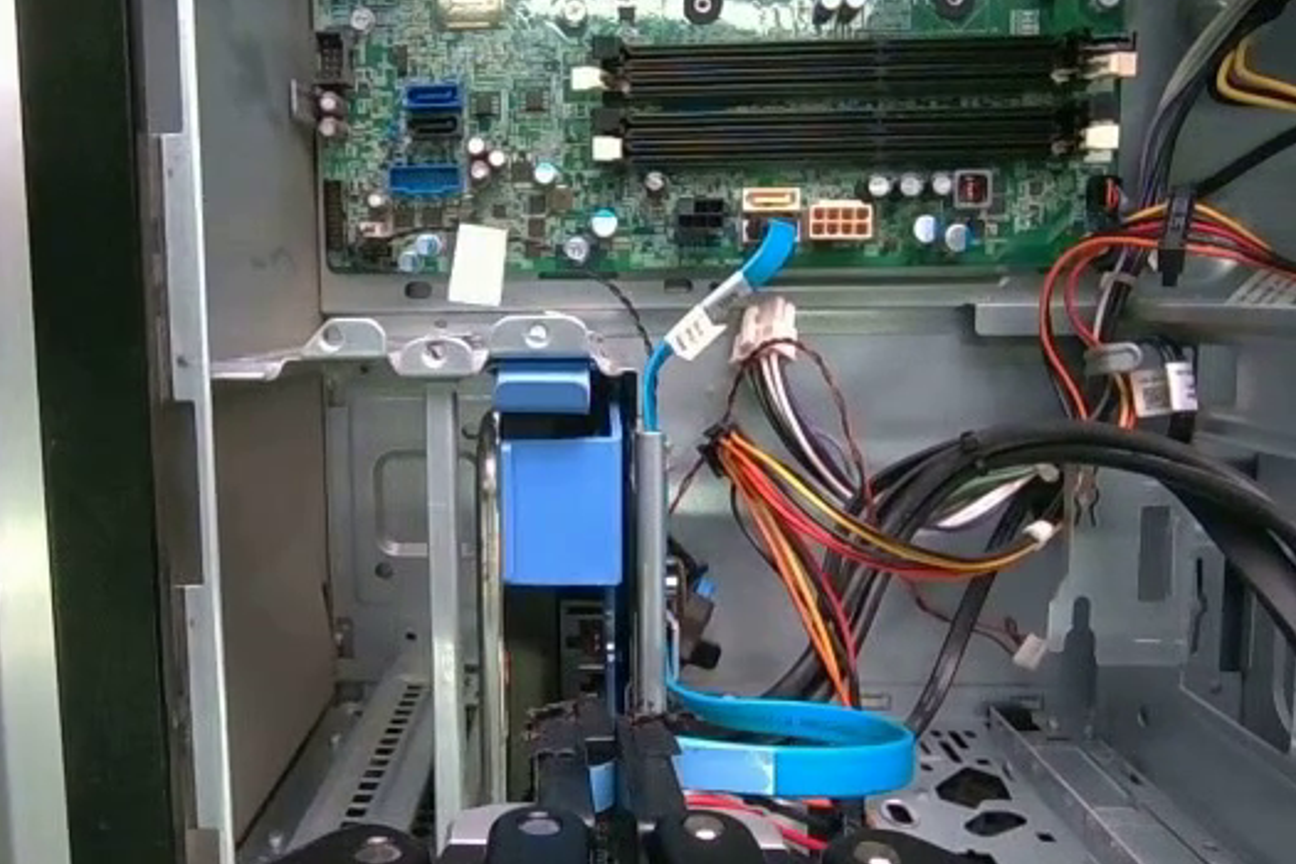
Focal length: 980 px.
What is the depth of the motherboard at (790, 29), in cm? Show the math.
True size ≈ 24.6 cm
Endpoints: (317, 29), (1121, 29)
Size in pixels = 1121 − 317 = 804 px
Depth = focal length × true size ÷ size in pixels = 980 × 24.6 ÷ 804 = 30.0 cm
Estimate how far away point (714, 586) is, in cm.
33.1
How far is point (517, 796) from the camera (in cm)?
18.5
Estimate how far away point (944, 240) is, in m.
0.296
